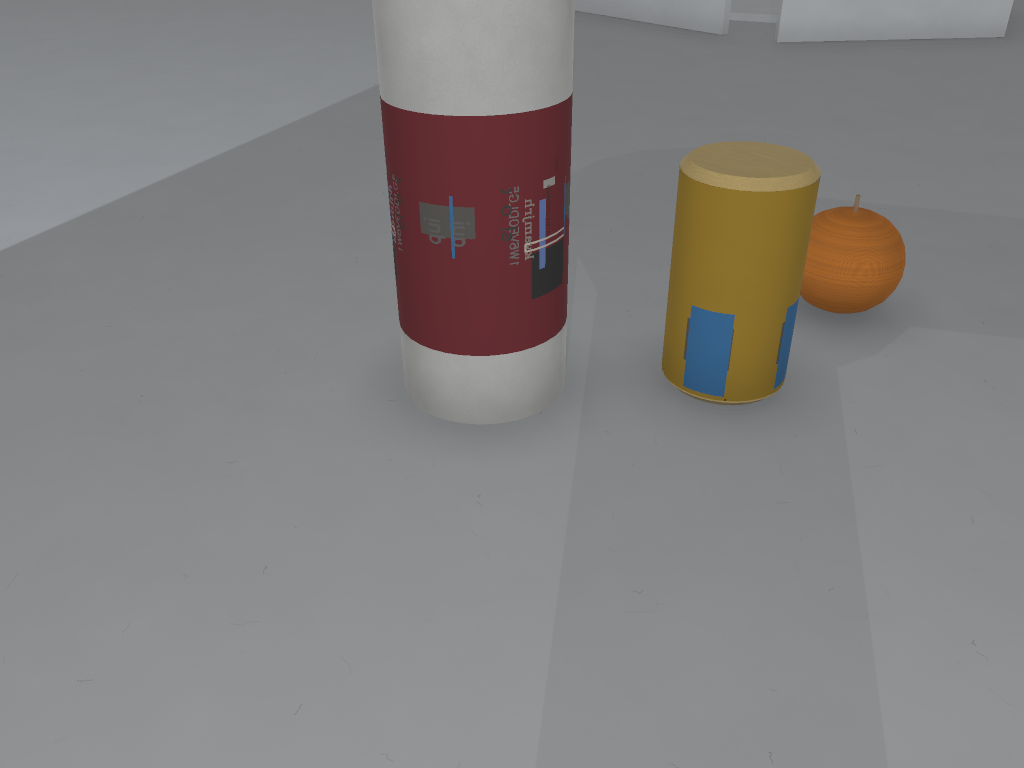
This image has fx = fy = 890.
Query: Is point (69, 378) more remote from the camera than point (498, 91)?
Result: yes
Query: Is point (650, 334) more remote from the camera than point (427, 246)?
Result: yes
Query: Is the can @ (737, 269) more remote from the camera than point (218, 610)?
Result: yes
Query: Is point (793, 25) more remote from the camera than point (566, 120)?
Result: yes
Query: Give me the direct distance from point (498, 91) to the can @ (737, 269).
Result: approximately 14.1 centimeters
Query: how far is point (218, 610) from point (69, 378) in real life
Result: approximately 22.1 centimeters
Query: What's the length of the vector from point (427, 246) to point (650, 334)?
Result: approximately 17.7 centimeters
